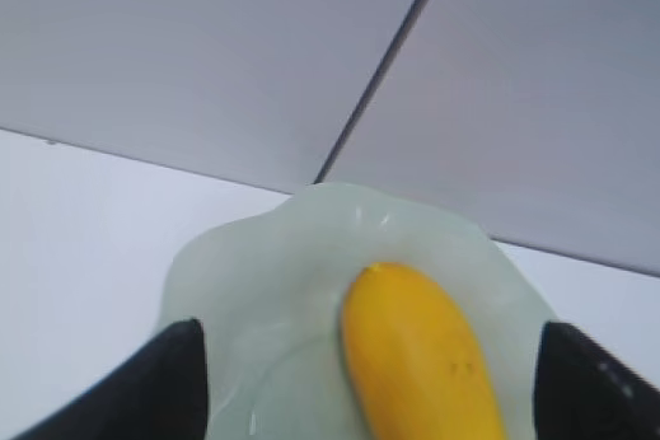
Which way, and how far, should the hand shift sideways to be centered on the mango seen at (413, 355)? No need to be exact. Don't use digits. two centimetres to the right
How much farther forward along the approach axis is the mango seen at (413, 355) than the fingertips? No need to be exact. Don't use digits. fourteen centimetres
